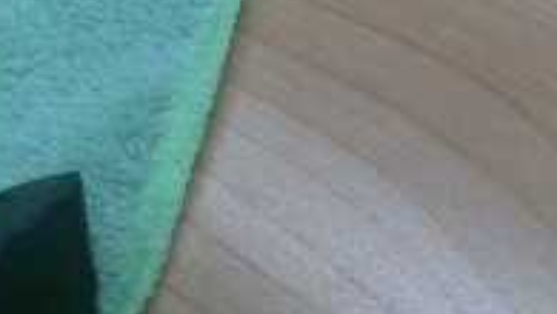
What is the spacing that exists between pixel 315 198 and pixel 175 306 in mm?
28

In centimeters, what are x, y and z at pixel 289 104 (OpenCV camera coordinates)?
(0.2, -1.0, 11.4)

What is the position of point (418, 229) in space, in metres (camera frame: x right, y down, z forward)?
(0.023, 0.012, 0.101)

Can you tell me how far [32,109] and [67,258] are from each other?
0.05 meters

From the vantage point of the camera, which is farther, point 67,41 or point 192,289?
point 67,41

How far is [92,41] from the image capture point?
12.4cm

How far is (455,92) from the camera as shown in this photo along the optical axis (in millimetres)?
112

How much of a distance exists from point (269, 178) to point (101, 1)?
0.05 m

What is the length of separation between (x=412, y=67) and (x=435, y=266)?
39mm

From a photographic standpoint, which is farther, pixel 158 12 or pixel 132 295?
pixel 158 12

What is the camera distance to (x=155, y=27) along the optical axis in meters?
0.12

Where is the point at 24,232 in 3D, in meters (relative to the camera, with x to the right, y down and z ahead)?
(-0.028, 0.008, 0.073)

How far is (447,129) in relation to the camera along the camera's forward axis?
0.11 metres

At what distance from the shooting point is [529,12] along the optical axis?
0.12 meters

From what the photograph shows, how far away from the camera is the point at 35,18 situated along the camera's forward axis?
12.8 centimetres

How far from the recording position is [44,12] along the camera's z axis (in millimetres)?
128

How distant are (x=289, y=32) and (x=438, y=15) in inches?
1.16

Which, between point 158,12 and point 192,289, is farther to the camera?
point 158,12

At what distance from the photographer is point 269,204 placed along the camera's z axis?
106mm

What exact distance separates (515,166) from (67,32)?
0.291 ft

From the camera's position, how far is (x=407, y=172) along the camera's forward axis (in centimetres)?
10.6
